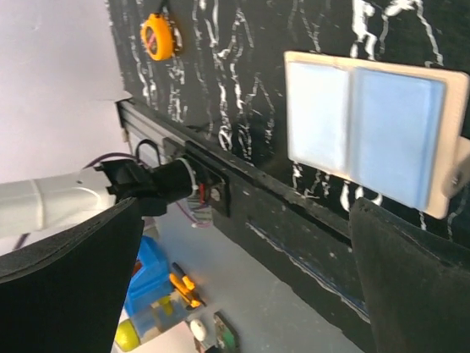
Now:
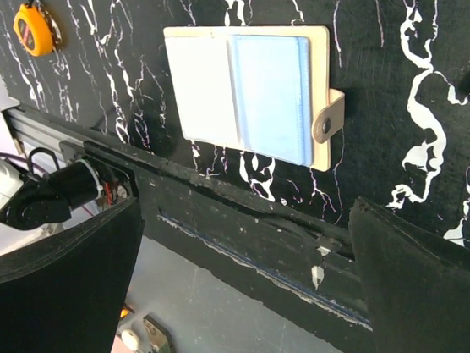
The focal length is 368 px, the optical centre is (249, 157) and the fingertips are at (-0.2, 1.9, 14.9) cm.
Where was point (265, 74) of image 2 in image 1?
[389, 111]
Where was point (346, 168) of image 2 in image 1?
[463, 220]
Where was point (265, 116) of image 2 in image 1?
[381, 153]
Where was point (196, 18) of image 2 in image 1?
[321, 46]
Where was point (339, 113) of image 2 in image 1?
out of view
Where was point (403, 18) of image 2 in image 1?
out of view
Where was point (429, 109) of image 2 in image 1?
out of view
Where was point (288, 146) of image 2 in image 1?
[401, 188]
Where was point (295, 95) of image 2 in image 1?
[419, 138]
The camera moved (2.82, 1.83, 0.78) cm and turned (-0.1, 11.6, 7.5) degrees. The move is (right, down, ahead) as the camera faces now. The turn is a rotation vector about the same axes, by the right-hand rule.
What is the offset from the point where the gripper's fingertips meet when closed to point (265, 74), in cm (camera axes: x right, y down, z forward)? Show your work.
In image 1: (389, 111)
Lens distortion: small
Corrected for the turn = (389, 111) rotated by (0.1, -11.6, -7.5) degrees = (302, 100)
Disparity in x = 302 - 265 = 37 px
Pixels from centre = 302 - 249 = 53 px
Depth = (focal length * move right - pixels from centre * move ahead) / disparity = (368 * 2.82 - 53 * 0.78) / 37 = (1037.76 - 41.34) / 37 = 996.42 / 37 = 26.9 cm
Right of the camera = (x - centre x) * depth / focal length = (265 - 249) * 26.9 / 368 = 1.2 cm
Down from the camera = (y - centre y) * depth / focal length = (74 - 157) * 26.9 / 368 = -6.1 cm
From the fingertips = (right, down, depth) - fingertips = (1.2, -6.1, 26.9) - (-0.2, 1.9, 14.9) = (1.4, -8.0, 12.0) cm
Between the fingers? no
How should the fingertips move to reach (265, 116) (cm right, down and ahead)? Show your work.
In image 1: (381, 153)
Lens distortion: small
Corrected for the turn = (381, 153) rotated by (0.1, -11.6, -7.5) degrees = (300, 141)
Disparity in x = 300 - 265 = 35 px
Pixels from centre = 300 - 249 = 51 px
Depth = (focal length * move right - pixels from centre * move ahead) / disparity = (368 * 2.82 - 51 * 0.78) / 35 = (1037.76 - 39.78) / 35 = 997.98 / 35 = 28.5 cm
Right of the camera = (x - centre x) * depth / focal length = (265 - 249) * 28.5 / 368 = 1.2 cm
Down from the camera = (y - centre y) * depth / focal length = (116 - 157) * 28.5 / 368 = -3.2 cm
From the fingertips = (right, down, depth) - fingertips = (1.2, -3.2, 28.5) - (-0.2, 1.9, 14.9) = (1.4, -5.1, 13.6) cm
Between the fingers? no
